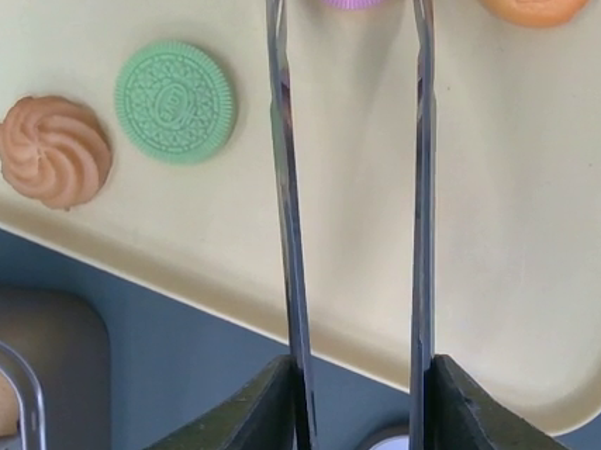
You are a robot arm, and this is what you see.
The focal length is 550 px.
Where would you grab the orange swirl biscuit, its left or right side, to pull it out toward the nearest side edge of the image?
Left.
Should someone behind the camera, looking the same way, grab the orange swirl biscuit with their left or right hand to avoid reaching across their body?
Left.
The green sandwich cookie would linger in the frame longest under a pan in which direction, right or left?
Left.
If the gripper pushed the green sandwich cookie sideways away from itself, which way would the green sandwich cookie slide, left or right, from the camera's view?
Left.
If a marble started at the rectangular yellow plastic tray located at 546,231 and rolled straight toward the right edge of the photo, would it cross the photo's centre line?
No.
